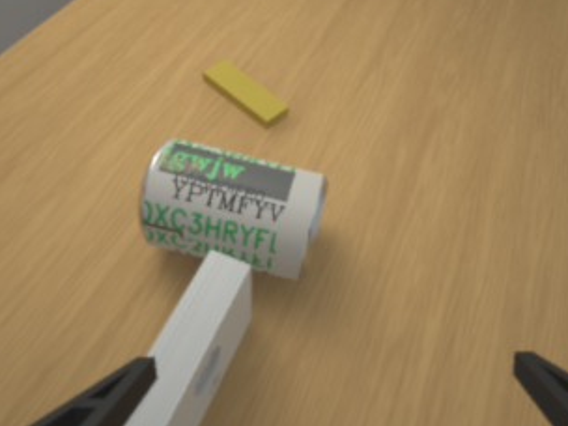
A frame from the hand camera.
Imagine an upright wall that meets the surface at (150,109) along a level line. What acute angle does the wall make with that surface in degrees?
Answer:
approximately 90°
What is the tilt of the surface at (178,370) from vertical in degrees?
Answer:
approximately 90°
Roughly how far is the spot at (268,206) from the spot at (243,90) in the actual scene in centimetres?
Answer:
approximately 18.0 cm
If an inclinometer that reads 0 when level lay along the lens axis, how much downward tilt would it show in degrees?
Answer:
approximately 56°
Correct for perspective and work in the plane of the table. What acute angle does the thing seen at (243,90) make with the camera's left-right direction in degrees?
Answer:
approximately 44°
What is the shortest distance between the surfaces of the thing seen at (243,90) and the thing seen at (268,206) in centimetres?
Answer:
approximately 7.9 cm
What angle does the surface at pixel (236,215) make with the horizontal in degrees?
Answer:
approximately 38°
